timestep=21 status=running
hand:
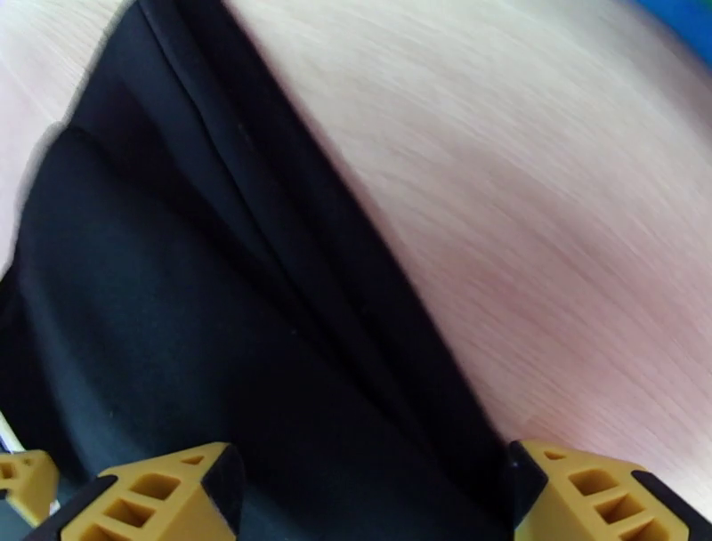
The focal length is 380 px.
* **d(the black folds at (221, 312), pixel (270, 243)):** 22mm
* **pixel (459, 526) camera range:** 86mm
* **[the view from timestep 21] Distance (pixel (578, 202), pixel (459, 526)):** 91mm
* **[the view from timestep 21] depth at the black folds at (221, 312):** 91mm
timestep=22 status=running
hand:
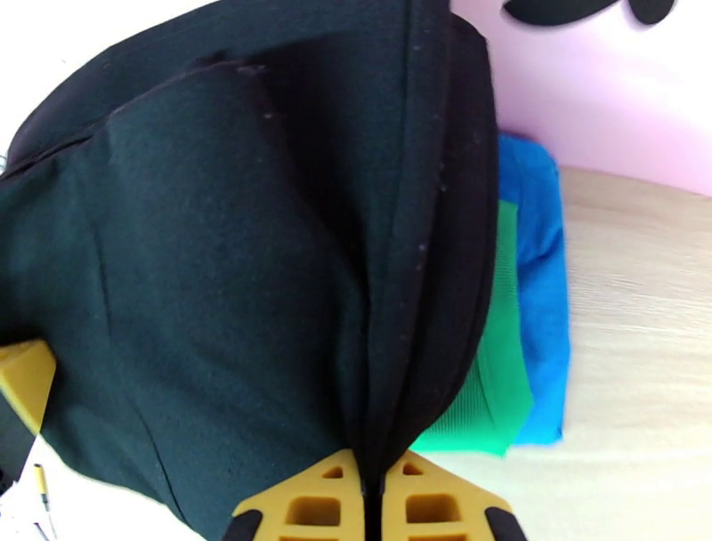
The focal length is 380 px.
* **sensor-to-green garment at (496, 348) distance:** 171mm
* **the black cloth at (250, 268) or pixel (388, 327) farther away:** the black cloth at (250, 268)
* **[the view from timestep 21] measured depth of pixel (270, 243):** 90mm
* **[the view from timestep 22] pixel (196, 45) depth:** 154mm
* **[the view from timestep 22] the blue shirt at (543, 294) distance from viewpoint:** 194mm
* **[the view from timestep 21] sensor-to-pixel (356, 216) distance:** 87mm
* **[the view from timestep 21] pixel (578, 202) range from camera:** 75mm
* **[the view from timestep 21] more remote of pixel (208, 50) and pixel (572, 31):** pixel (208, 50)
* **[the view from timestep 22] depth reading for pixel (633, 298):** 201mm
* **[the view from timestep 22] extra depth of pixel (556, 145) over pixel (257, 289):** 105mm
